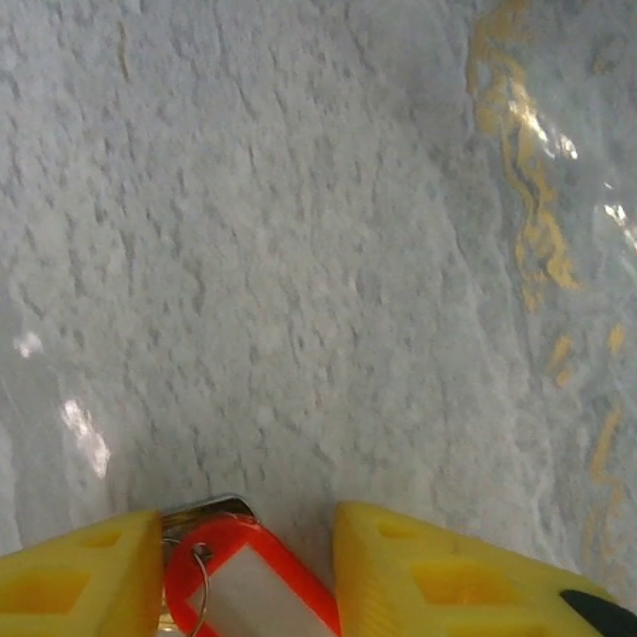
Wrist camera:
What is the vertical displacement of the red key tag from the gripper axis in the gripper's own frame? 1.3 cm down.
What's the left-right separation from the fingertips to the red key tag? 0.3 cm to the right.
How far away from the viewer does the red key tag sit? 9.5 cm.
